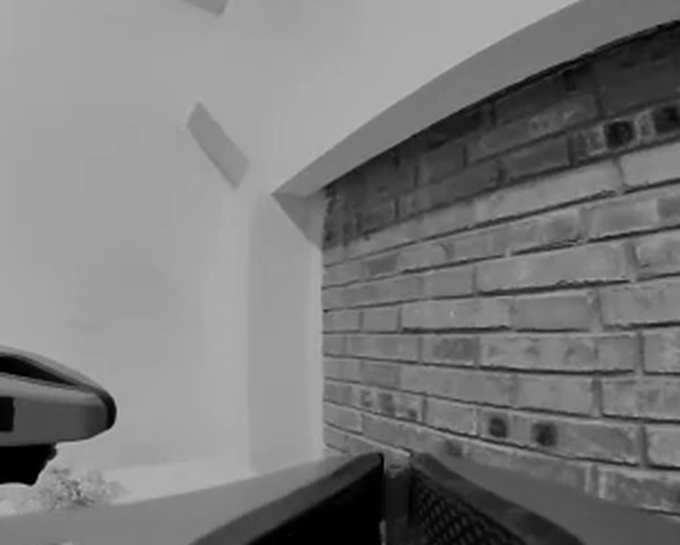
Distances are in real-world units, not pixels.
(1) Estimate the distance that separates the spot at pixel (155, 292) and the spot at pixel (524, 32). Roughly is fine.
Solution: The spot at pixel (155, 292) and the spot at pixel (524, 32) are 88 centimetres apart.
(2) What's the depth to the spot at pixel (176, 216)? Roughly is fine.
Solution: The estimated depth of the spot at pixel (176, 216) from the camera is 85 centimetres.
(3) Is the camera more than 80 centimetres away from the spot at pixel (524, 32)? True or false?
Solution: false
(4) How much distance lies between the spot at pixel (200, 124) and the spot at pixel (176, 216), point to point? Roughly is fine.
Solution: distance from the spot at pixel (200, 124) to the spot at pixel (176, 216) is roughly 25 centimetres
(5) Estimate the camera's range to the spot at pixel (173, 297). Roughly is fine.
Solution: Measured from the camera, the spot at pixel (173, 297) is 82 centimetres away.
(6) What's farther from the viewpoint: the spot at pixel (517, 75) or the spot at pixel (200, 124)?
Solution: Of the spot at pixel (517, 75) and the spot at pixel (200, 124), the more remote from the camera is the spot at pixel (200, 124).
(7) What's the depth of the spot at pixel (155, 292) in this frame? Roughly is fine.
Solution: Relative to the camera, the spot at pixel (155, 292) sits at a depth of 80 centimetres.
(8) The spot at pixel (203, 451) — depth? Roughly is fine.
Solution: The z-distance from the camera to the spot at pixel (203, 451) is 77 centimetres.
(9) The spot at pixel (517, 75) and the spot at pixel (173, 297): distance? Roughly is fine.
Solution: The straight-line distance between the spot at pixel (517, 75) and the spot at pixel (173, 297) is 84 centimetres.
